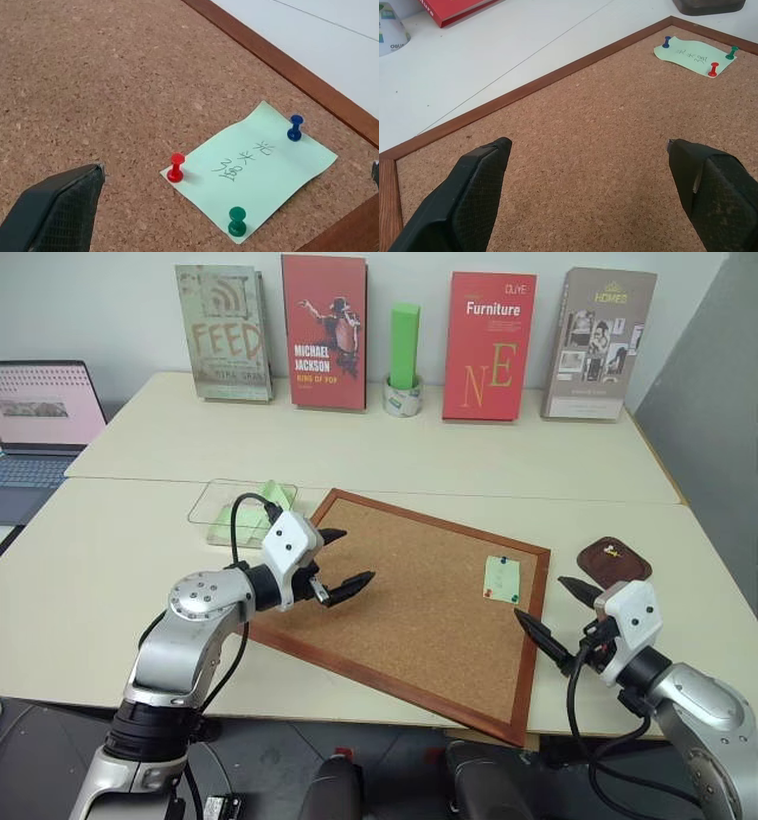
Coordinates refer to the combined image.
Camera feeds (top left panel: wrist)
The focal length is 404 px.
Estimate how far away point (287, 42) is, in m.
0.303
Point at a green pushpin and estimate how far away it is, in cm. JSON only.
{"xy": [237, 223], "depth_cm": 16.8}
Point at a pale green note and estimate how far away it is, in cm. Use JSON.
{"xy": [250, 166], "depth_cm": 19.1}
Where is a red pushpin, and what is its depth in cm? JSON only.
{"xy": [176, 166], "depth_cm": 18.1}
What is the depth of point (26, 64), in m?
0.235
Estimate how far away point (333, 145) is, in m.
0.211
